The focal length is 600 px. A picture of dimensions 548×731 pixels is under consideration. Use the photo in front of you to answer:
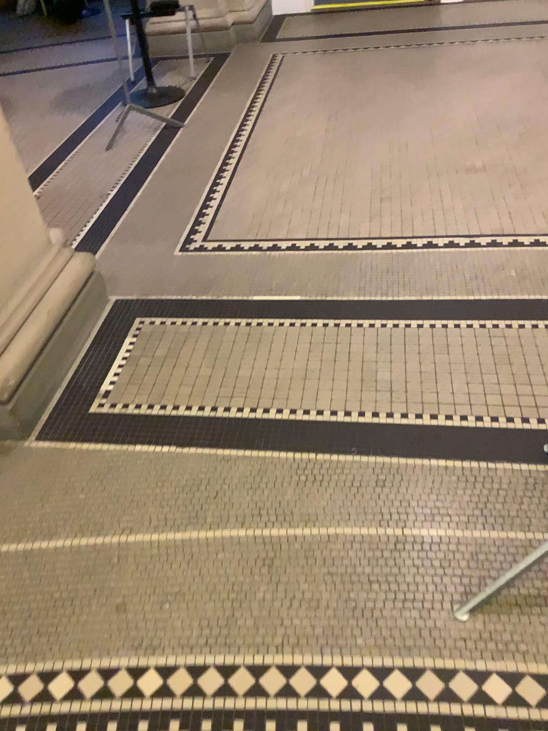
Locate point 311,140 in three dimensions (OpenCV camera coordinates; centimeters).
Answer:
(22, -122, 339)

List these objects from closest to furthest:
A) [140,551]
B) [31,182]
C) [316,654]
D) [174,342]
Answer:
1. [316,654]
2. [140,551]
3. [174,342]
4. [31,182]

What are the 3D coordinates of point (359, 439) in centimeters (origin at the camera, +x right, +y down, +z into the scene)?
(24, 23, 168)

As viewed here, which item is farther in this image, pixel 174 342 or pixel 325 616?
pixel 174 342

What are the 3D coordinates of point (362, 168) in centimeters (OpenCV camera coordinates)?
(45, -95, 302)

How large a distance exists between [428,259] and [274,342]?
748mm

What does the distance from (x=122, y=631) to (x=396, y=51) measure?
15.2 ft

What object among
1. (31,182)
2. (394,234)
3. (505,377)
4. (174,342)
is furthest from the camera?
(31,182)

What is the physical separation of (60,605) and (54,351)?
849 mm

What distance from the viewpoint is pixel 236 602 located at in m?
1.34

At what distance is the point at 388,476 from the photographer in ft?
5.14

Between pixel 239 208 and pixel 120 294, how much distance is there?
77cm

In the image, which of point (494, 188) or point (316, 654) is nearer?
point (316, 654)

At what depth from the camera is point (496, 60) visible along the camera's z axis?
4160 mm

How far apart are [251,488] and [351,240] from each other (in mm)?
1298

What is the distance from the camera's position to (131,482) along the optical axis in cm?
163

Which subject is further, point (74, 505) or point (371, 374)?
point (371, 374)

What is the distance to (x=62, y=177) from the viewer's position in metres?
3.33

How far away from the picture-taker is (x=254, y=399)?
1827 mm

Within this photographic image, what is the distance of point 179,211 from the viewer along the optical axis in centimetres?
285

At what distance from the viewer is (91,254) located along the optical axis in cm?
259

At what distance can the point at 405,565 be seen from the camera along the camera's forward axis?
1367mm

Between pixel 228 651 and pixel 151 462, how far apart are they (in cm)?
59
